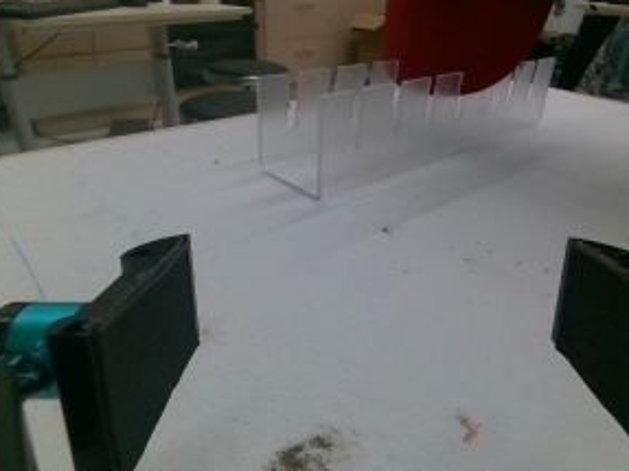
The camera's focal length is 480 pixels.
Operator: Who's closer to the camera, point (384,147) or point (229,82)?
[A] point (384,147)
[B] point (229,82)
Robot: A
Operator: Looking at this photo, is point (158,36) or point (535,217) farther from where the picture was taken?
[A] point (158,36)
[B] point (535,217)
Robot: A
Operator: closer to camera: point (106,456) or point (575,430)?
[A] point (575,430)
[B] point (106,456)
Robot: B
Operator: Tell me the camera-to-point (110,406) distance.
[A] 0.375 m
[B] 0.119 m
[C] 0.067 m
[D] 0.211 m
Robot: C
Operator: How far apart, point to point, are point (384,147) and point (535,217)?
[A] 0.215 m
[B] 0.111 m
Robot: B
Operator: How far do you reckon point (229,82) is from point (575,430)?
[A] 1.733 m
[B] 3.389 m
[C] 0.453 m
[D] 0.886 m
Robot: A
